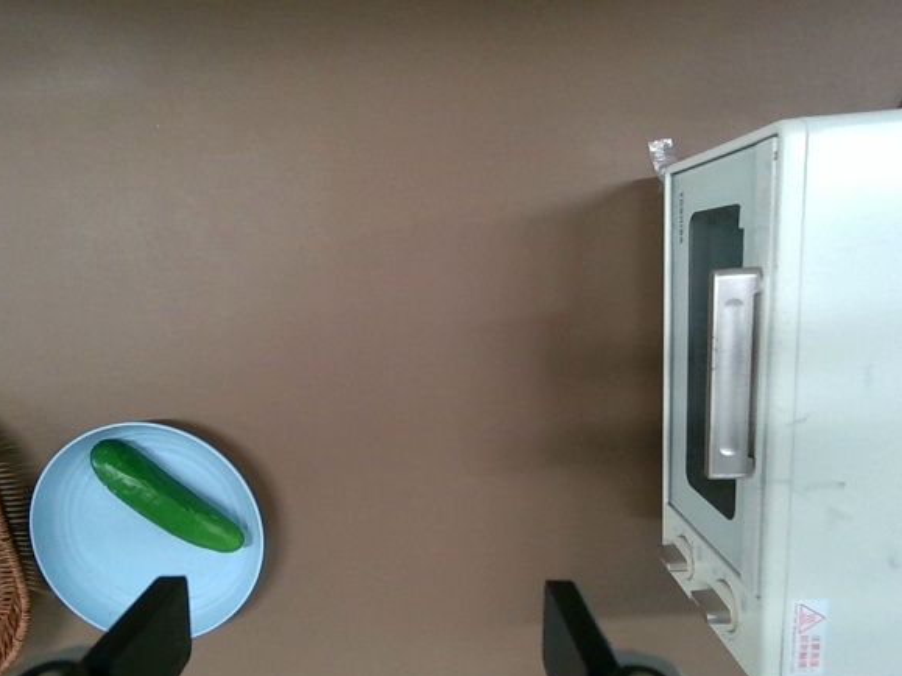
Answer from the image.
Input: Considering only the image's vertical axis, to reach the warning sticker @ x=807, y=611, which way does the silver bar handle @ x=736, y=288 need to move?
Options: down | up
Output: down
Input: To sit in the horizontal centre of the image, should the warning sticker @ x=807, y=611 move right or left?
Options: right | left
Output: left
